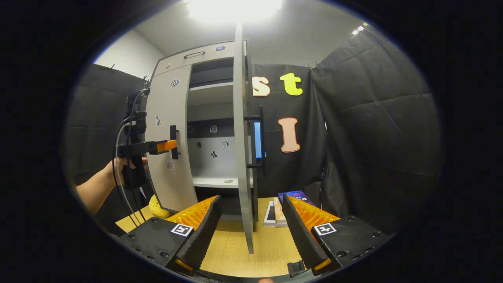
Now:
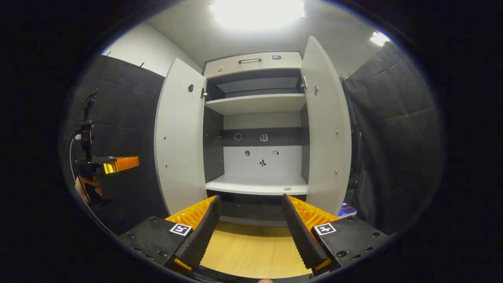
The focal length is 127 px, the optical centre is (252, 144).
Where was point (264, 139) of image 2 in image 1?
[214, 130]
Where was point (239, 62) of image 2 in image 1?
[185, 57]
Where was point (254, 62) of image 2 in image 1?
[198, 56]
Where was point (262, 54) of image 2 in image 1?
[207, 47]
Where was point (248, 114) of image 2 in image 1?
[198, 106]
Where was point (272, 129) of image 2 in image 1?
[221, 120]
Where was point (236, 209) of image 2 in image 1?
hidden
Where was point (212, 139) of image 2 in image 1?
hidden
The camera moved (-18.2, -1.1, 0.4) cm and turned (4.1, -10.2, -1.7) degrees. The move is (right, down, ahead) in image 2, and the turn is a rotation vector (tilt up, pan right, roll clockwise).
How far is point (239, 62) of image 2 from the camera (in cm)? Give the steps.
In image 1: (185, 57)
Lens distortion: too large to triangulate
Depth by eye: about 50.8 cm
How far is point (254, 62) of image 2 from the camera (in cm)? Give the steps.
In image 1: (198, 56)
Lens distortion: too large to triangulate
Depth by eye: about 49.5 cm
